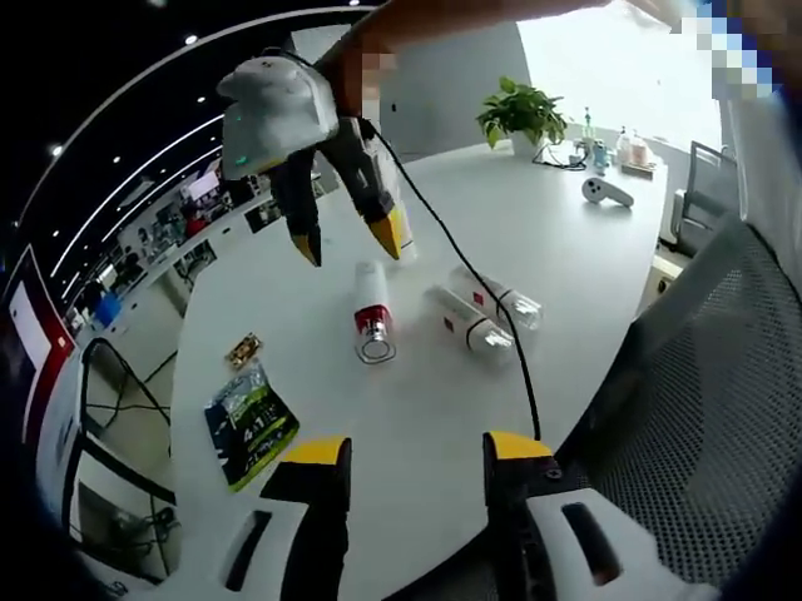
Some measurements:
**If a robot told to pick up whichever of the green packet at (252, 425) or the small bottle at (483, 337) is on the right grabbed the wrong one, which did it grab?**
the green packet

**In a copy of this image mirrored left-to-right, is the green packet at (252, 425) to the left or right of the small bottle at (483, 337)?**
right

